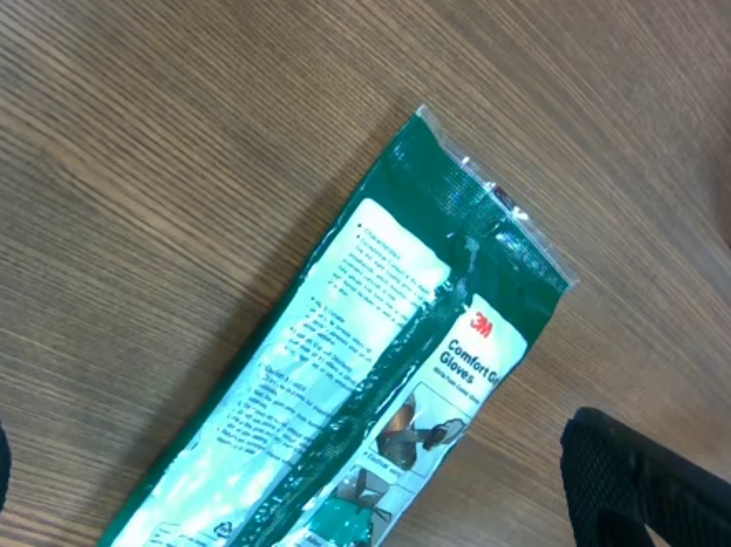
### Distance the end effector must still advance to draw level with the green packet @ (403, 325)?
Close to 12.5 cm.

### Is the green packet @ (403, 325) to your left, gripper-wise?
no

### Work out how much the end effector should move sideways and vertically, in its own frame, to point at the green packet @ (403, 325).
Shift 5.1 cm right and 6.0 cm down.

